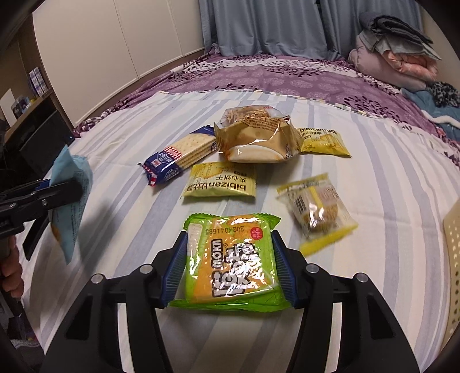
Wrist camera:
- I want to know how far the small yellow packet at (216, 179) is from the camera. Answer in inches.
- 6.9 in.
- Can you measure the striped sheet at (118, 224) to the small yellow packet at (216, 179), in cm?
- 12.8 cm.
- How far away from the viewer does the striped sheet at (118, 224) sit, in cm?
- 17.6 cm.
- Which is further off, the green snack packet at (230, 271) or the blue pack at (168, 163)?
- The blue pack.
